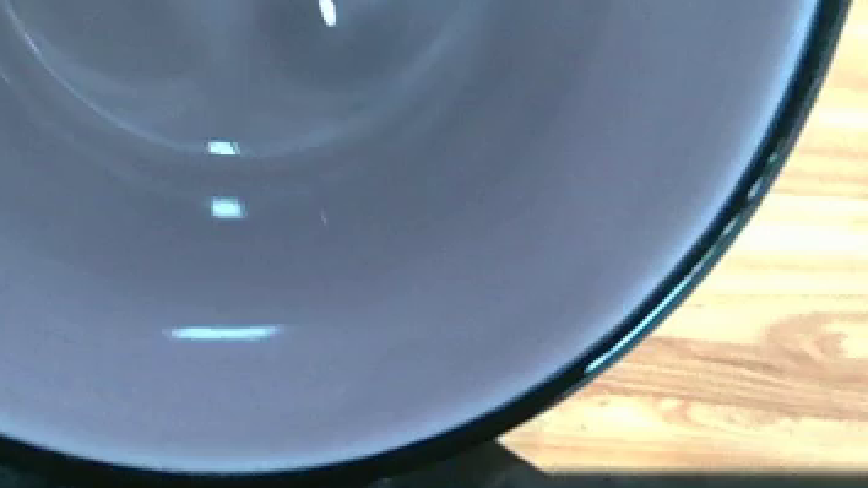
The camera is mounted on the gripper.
How far should I advance the hand so its fingertips are level with the grey-purple mug @ (219, 47)? Reply in plain English.
Roughly 2.2 cm ahead of the tips.
Is my end effector aligned on the grey-purple mug @ (219, 47) inside 2 cm? (yes/no)
no
